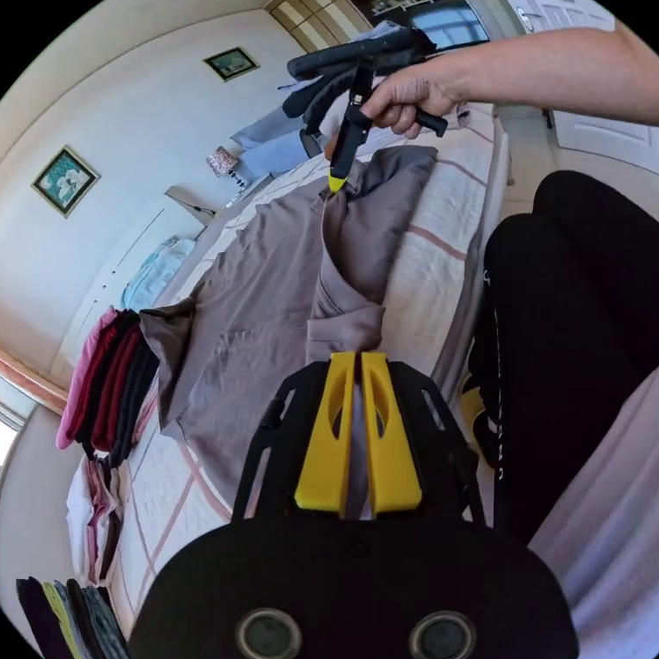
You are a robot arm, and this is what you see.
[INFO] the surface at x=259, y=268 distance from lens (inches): 18.0
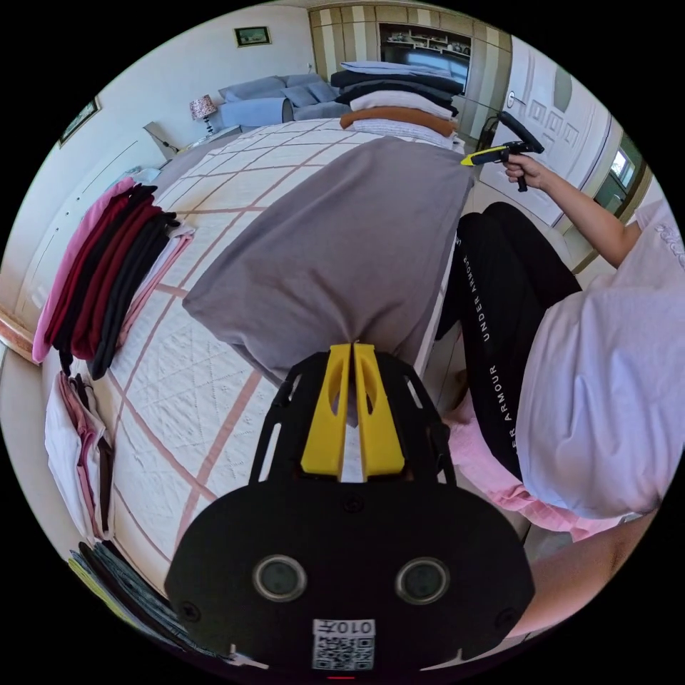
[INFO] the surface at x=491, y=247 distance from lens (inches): 13.0
